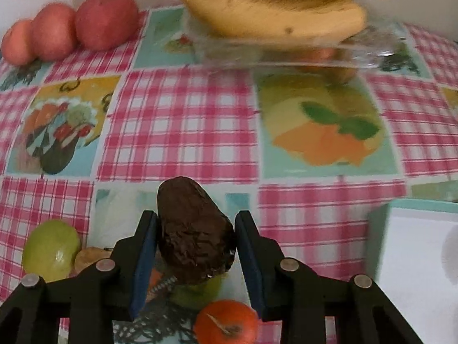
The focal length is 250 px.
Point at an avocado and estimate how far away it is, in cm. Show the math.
Pixel: (193, 237)
Edge pixels: (158, 243), (223, 213)
Size in pixels = √((223 - 158)² + (243 - 213)²) = 72 px
Physical size ≈ 3.2 cm
Distance = focal length · physical size / size in pixels = 250 · 3.2 / 72 = 11.1 cm
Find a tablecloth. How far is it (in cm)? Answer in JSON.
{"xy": [187, 125], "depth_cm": 20.3}
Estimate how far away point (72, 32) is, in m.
0.268
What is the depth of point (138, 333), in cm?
13.8
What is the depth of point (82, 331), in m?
0.046
